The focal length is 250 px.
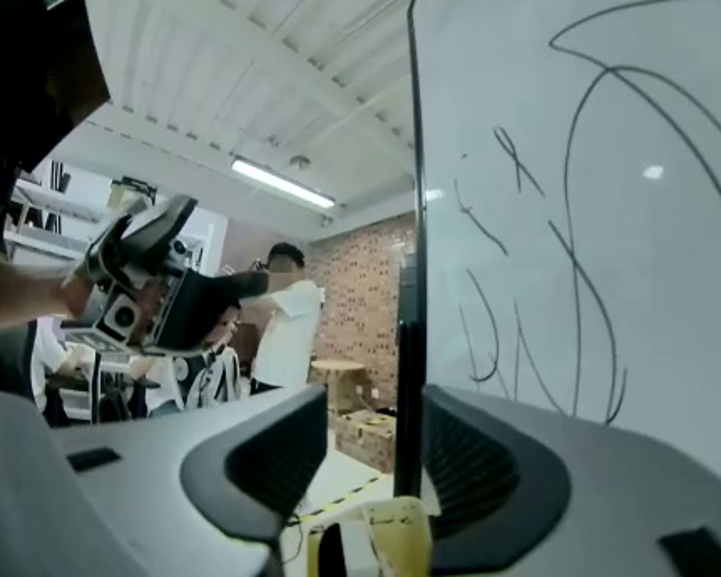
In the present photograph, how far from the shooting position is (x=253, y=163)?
203.5 cm

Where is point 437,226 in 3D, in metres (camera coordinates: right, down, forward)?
(0.067, -0.053, 0.210)

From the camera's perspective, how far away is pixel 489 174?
13.4 cm

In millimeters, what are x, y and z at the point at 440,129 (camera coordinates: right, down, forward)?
(72, -143, 196)

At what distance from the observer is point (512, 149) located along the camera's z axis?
0.110m

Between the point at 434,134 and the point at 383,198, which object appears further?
the point at 383,198

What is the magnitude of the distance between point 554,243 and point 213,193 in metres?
3.466

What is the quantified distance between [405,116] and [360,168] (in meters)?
0.926

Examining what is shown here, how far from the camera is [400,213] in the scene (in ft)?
9.416

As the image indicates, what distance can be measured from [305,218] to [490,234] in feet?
12.769

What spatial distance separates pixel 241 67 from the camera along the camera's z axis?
4.549ft

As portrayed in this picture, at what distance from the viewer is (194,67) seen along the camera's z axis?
132.8 cm

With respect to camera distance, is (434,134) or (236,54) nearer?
(434,134)

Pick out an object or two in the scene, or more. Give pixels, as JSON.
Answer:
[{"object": "person", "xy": [283, 310]}]

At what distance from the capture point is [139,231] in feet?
0.518

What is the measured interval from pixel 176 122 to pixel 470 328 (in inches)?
121.54

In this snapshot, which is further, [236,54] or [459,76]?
[236,54]

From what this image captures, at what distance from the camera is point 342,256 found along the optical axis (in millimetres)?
3508
